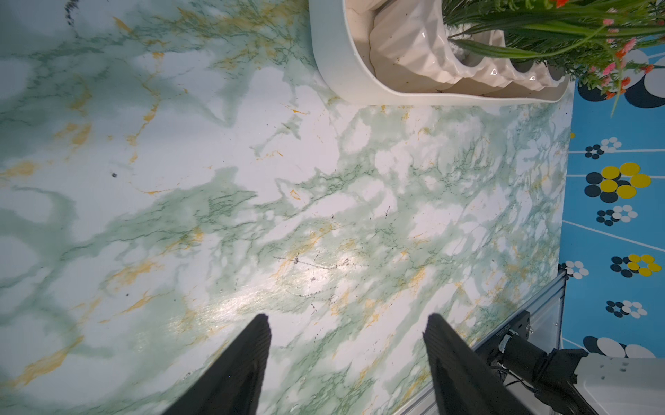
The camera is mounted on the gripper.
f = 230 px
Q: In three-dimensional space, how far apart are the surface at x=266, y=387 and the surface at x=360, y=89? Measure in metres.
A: Approximately 0.279 m
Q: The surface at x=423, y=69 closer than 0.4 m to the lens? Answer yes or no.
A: Yes
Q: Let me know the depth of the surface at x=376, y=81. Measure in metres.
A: Approximately 0.160 m
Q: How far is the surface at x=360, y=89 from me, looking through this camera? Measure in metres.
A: Approximately 0.185 m
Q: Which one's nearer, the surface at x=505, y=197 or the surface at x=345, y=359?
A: The surface at x=345, y=359
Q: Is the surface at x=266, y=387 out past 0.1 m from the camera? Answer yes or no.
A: Yes
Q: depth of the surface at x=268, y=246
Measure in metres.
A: Approximately 0.216 m
